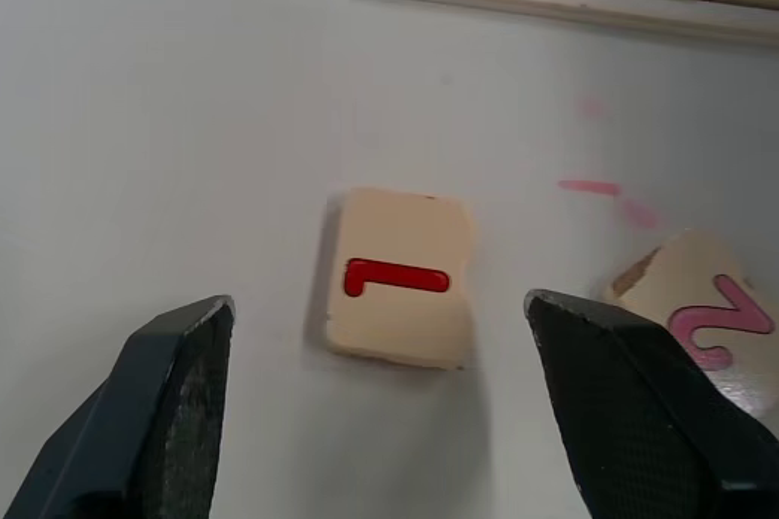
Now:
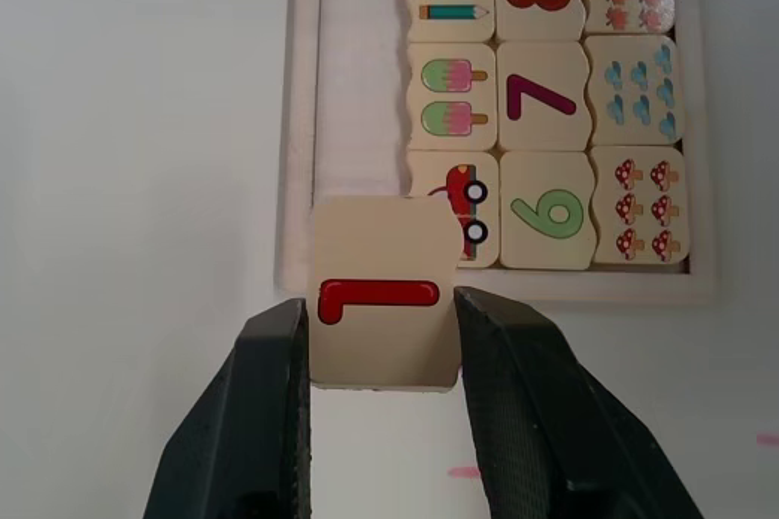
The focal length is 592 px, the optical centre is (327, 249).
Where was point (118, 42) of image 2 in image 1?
out of view
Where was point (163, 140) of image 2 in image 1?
out of view
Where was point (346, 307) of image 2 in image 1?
moved
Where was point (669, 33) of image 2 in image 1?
out of view
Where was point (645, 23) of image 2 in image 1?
out of view
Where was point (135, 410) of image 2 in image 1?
[162, 73]
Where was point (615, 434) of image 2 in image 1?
on the gripper
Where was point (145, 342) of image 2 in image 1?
[189, 10]
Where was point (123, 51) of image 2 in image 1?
out of view
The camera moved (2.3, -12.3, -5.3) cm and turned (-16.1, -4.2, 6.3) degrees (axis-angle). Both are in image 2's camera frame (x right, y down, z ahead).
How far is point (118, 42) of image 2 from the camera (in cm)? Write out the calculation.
Match in image 1: out of view, so can't triangulate
Depth ≈ 19.6 cm
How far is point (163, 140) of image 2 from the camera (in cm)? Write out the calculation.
Match in image 1: out of view, so can't triangulate
Depth ≈ 19.0 cm
